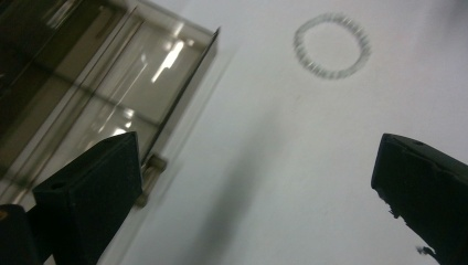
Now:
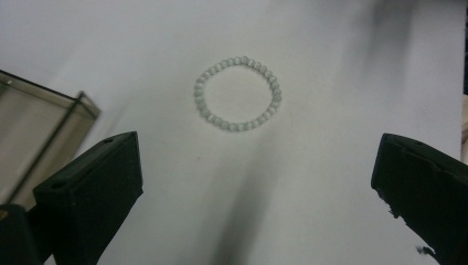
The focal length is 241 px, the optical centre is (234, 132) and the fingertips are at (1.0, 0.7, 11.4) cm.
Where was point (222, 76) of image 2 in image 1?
[318, 29]
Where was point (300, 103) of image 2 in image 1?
[386, 59]
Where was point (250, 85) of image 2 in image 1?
[342, 39]
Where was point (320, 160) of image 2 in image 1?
[400, 111]
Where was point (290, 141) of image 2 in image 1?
[375, 92]
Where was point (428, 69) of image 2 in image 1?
out of view
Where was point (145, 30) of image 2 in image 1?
out of view
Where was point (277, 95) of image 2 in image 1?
[366, 50]
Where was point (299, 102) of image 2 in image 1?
[385, 58]
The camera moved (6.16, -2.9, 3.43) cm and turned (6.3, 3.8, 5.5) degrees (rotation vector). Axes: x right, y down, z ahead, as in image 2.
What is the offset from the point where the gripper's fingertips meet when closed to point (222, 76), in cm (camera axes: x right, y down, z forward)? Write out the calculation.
Match in image 1: (318, 29)
Lens distortion: small
Corrected for the turn = (318, 29) rotated by (-6.3, -3.8, -5.5) degrees = (289, 54)
Shift in x = 289 - 222 = 67 px
Pixels from centre = 289 - 234 = 55 px
Depth = (focal length · move right - pixels from centre · move ahead) / shift = (241 · 6.16 - 55 · 3.43) / 67 = (1484.56 - 188.65) / 67 = 1295.91 / 67 = 19.3 cm
Right of the camera = (x - centre x) · depth / focal length = (222 - 234) · 19.3 / 241 = -1.0 cm
Down from the camera = (y - centre y) · depth / focal length = (76 - 132) · 19.3 / 241 = -4.5 cm
From the fingertips = (right, down, depth) - fingertips = (-1.0, -4.5, 19.3) - (1.0, 0.7, 11.4) = (-2.0, -5.2, 7.9) cm
Is that point where the fingertips would close? no
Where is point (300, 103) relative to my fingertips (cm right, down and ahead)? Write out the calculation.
Match in image 1: (386, 59)
Lens distortion: small
Corrected for the turn = (386, 59) rotated by (-6.3, -3.8, -5.5) degrees = (355, 77)
Shift in x = 355 - 300 = 55 px
Pixels from centre = 355 - 234 = 121 px
Depth = (focal length · move right - pixels from centre · move ahead) / shift = (241 · 6.16 - 121 · 3.43) / 55 = (1484.56 - 415.03) / 55 = 1069.53 / 55 = 19.4 cm
Right of the camera = (x - centre x) · depth / focal length = (300 - 234) · 19.4 / 241 = 5.3 cm
Down from the camera = (y - centre y) · depth / focal length = (103 - 132) · 19.4 / 241 = -2.3 cm
From the fingertips = (right, down, depth) - fingertips = (5.3, -2.3, 19.4) - (1.0, 0.7, 11.4) = (4.3, -3.0, 8.0) cm
Is that point where the fingertips would close? no
